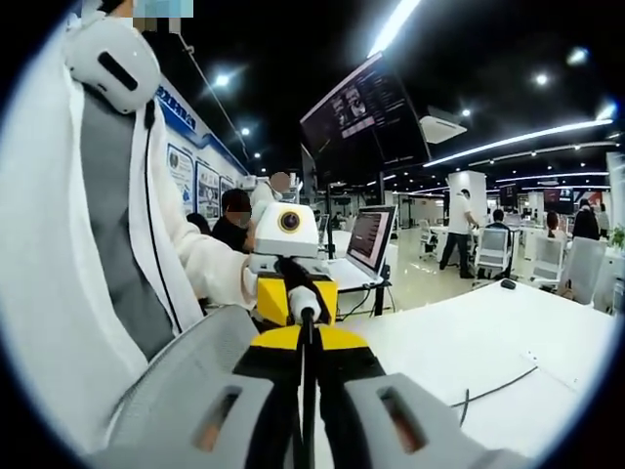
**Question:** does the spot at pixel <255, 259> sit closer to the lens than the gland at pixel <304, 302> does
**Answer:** no

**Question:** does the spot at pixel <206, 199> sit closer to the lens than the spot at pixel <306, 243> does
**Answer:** no

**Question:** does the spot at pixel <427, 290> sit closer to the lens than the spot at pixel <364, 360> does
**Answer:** no

